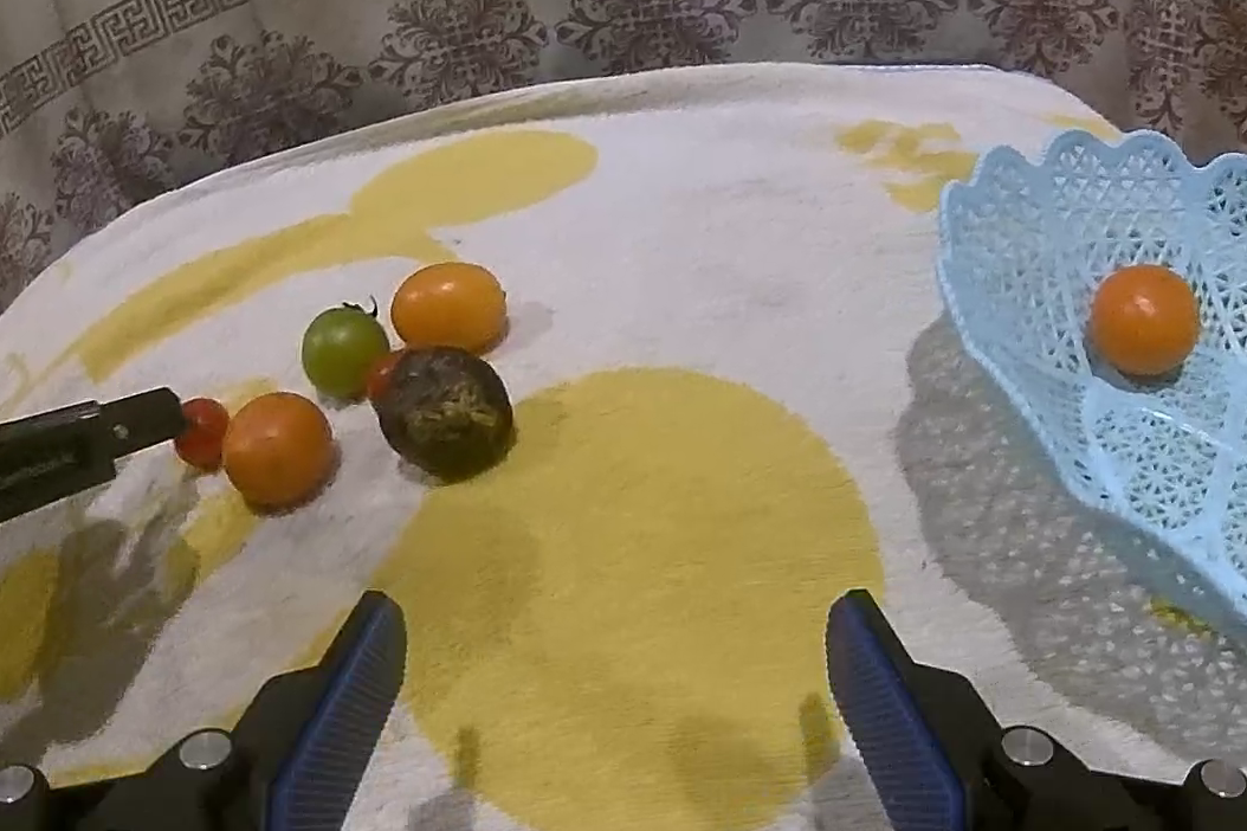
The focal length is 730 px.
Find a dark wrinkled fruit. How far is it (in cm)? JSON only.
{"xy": [443, 407], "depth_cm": 21.4}
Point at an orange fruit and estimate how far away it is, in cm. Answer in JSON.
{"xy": [1147, 322], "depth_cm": 17.6}
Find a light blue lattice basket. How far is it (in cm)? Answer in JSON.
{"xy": [1199, 466], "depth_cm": 16.0}
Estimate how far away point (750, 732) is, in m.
0.149
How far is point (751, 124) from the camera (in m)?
0.369
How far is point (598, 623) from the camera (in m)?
0.179
